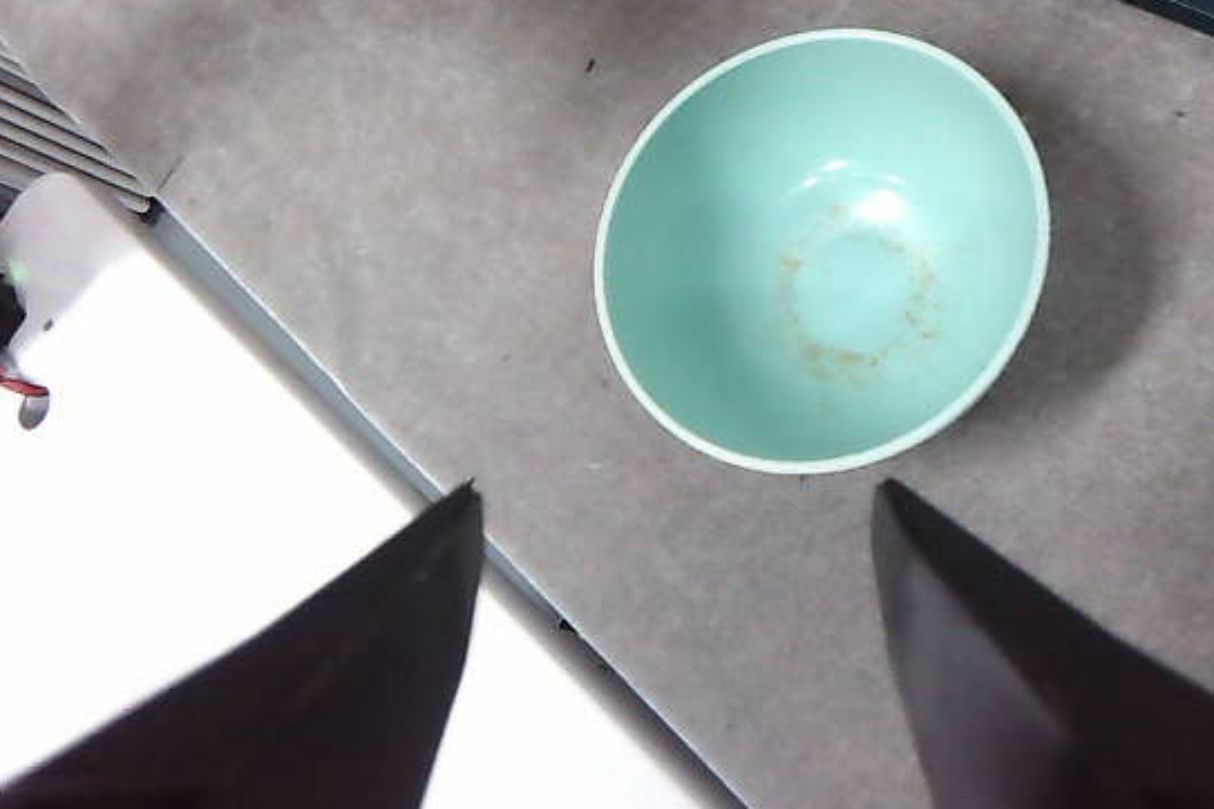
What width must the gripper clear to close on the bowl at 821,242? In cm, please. About 11.9cm, judging by the image.
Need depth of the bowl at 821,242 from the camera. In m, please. The depth is 0.316m.
